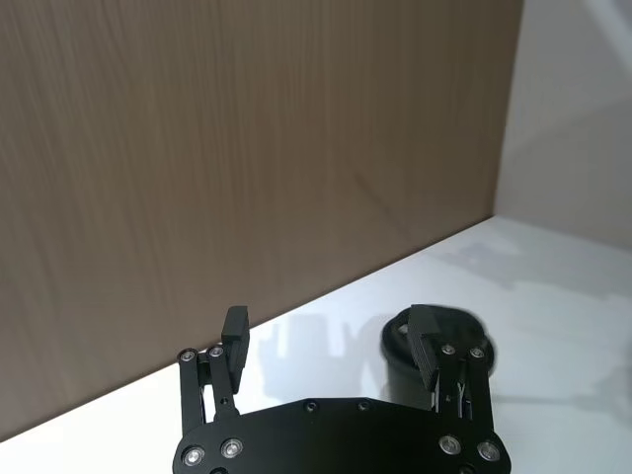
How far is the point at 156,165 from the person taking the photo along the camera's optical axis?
36.6 centimetres

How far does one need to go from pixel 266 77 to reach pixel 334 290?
0.309 metres

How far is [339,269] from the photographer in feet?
1.885

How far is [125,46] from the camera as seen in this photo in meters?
0.321

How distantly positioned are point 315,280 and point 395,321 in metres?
0.242

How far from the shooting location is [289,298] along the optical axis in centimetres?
52.8

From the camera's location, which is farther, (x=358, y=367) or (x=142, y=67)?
(x=358, y=367)

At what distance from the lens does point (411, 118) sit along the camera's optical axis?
1.876 feet

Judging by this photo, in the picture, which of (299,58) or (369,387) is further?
(299,58)

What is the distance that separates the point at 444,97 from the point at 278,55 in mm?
311

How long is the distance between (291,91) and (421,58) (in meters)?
0.227

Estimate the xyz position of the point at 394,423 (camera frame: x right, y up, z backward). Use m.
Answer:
(0.026, -0.060, -0.126)

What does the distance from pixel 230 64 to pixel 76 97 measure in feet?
0.467

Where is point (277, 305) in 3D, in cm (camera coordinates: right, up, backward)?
(-4.9, -8.9, -51.8)

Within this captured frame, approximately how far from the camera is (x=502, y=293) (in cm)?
54.3

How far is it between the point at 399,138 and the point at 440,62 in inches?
5.16

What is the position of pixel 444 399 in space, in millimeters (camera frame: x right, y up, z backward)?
(48, -59, -142)

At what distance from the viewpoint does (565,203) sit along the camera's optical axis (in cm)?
70.4

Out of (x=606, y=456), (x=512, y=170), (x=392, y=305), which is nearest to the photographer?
(x=606, y=456)

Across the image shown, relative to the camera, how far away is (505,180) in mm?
776

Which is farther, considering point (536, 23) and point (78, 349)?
point (536, 23)

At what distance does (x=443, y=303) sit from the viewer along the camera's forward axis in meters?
0.528

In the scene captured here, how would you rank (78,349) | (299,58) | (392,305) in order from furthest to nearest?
(392,305) → (299,58) → (78,349)
